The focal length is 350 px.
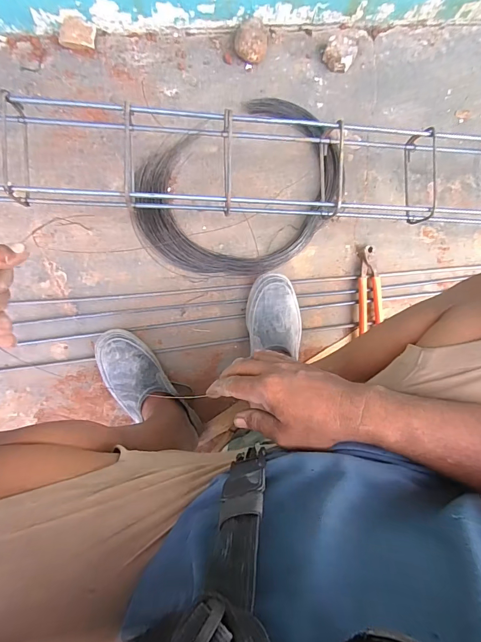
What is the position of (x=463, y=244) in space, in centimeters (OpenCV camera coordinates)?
(48.7, -16.7, 75.6)

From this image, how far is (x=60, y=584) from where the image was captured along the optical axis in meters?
0.28

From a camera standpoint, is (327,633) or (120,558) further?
(120,558)

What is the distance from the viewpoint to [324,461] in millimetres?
314

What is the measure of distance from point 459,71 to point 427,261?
419 millimetres

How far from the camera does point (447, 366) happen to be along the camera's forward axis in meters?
0.36

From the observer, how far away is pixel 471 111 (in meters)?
0.76

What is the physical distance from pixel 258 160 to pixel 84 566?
0.73 meters

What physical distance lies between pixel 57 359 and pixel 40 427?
40.8 cm

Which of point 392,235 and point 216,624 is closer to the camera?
point 216,624

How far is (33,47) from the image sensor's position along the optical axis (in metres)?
0.72

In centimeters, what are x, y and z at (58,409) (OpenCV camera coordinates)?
(-38.4, 18.7, 72.9)

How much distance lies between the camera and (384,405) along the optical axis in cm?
31.8

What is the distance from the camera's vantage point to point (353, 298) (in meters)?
0.74

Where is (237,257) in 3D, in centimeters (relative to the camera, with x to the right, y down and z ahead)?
(-0.5, -13.6, 73.9)

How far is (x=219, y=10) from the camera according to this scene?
0.69 meters

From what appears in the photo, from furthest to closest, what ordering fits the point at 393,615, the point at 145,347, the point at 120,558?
the point at 145,347
the point at 120,558
the point at 393,615

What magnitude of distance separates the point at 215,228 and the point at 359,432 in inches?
21.35

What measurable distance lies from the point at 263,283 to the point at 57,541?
505 millimetres

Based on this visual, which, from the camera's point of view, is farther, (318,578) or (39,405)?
(39,405)

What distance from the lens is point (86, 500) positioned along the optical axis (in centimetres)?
29.4

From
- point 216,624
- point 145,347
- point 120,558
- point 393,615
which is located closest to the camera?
point 216,624

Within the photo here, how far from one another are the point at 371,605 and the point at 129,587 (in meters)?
0.22
